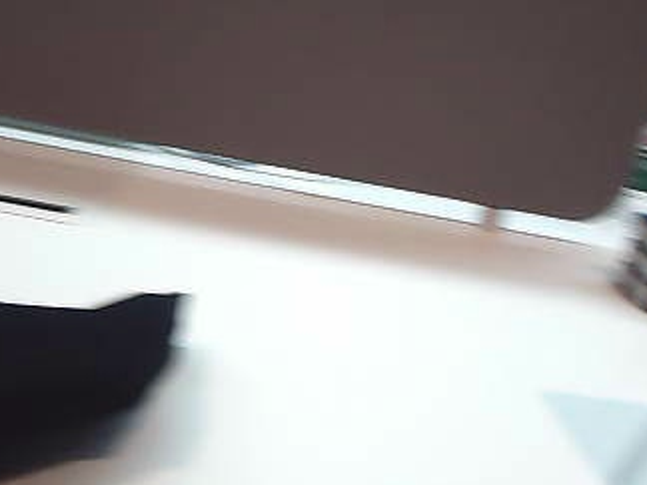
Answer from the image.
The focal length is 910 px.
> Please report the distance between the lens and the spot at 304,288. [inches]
The spot at 304,288 sits about 23.5 inches away.
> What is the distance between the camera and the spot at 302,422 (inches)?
It's about 17.9 inches away.
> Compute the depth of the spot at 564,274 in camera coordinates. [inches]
Roughly 27.4 inches.
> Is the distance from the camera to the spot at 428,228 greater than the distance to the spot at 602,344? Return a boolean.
true
